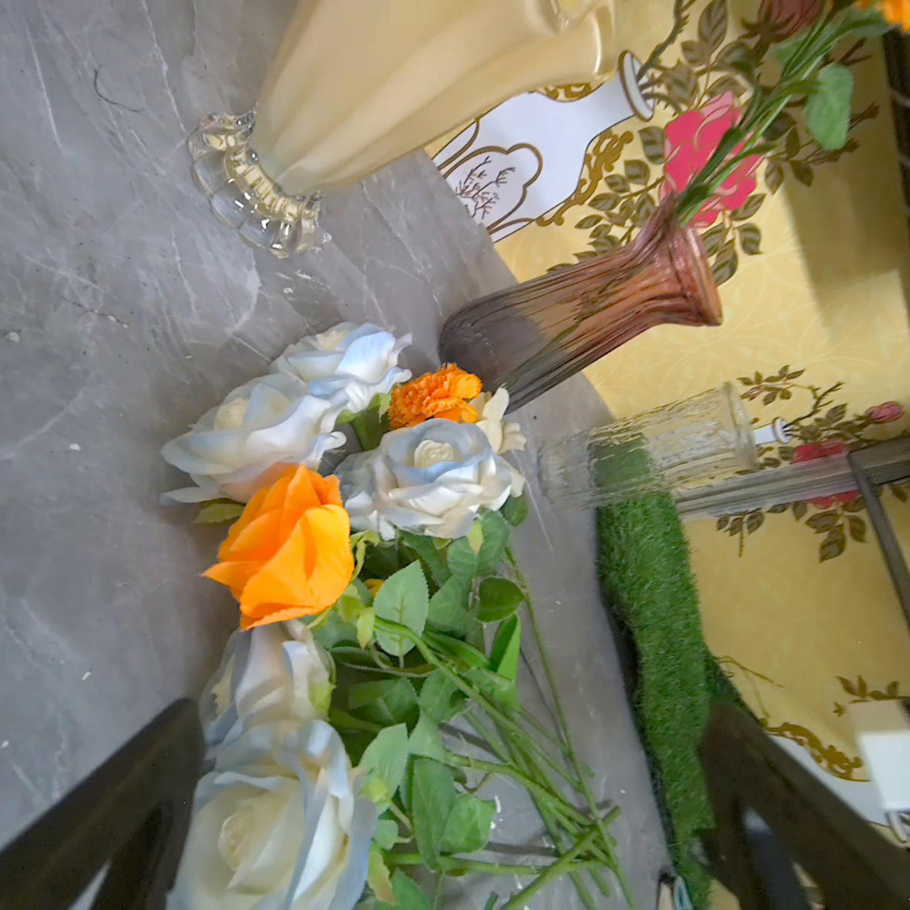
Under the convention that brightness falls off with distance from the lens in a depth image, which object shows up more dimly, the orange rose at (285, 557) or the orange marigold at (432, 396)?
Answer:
the orange marigold
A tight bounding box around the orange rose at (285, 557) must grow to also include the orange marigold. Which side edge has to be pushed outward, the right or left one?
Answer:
right
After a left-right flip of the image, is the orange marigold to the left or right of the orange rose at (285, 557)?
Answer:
left
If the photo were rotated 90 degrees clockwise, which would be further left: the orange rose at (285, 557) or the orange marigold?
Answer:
the orange rose
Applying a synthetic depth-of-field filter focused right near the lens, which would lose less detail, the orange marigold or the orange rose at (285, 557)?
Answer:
the orange rose
